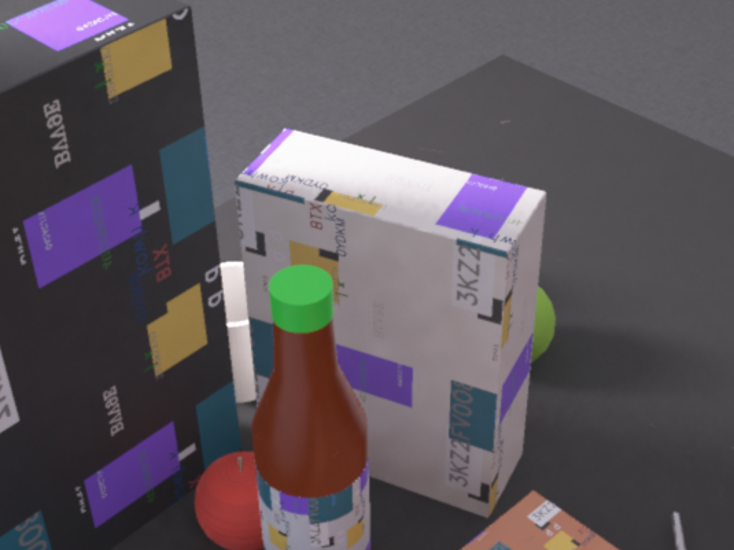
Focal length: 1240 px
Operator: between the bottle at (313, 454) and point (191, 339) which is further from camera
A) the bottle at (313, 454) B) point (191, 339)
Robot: B
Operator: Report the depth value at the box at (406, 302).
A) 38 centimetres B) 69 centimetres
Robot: B
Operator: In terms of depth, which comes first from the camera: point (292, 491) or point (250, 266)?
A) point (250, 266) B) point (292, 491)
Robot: B
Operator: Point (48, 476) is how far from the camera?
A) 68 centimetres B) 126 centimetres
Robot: A
